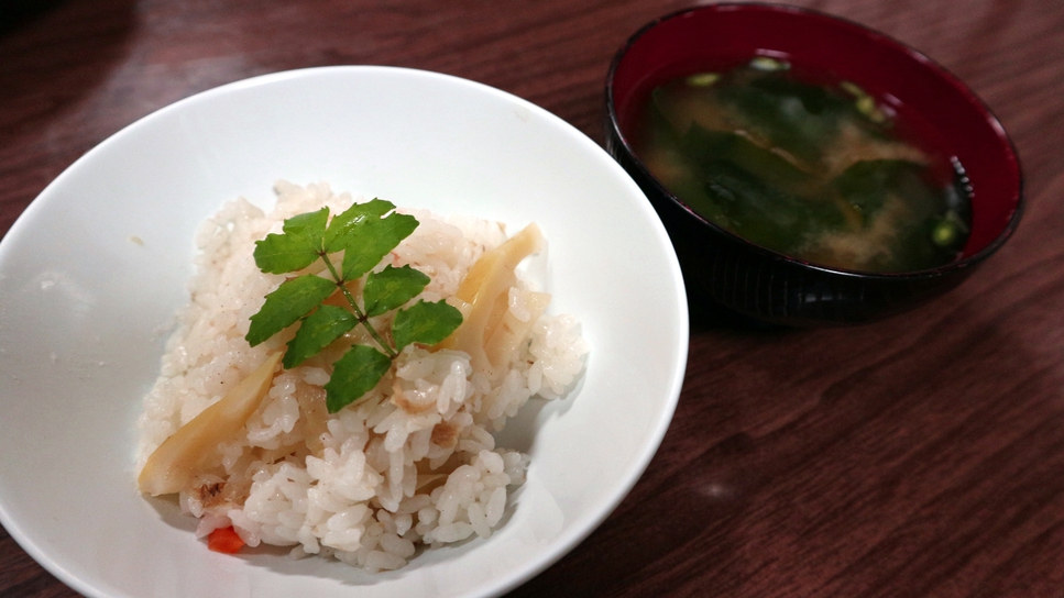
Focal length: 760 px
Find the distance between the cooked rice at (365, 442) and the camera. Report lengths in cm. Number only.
16.4

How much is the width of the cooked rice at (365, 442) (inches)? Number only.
3.2

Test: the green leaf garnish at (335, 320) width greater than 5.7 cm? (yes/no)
no

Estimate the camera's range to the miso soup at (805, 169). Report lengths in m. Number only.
0.238

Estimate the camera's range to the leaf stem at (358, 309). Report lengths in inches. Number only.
6.5

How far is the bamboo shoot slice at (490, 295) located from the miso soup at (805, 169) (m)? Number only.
0.120

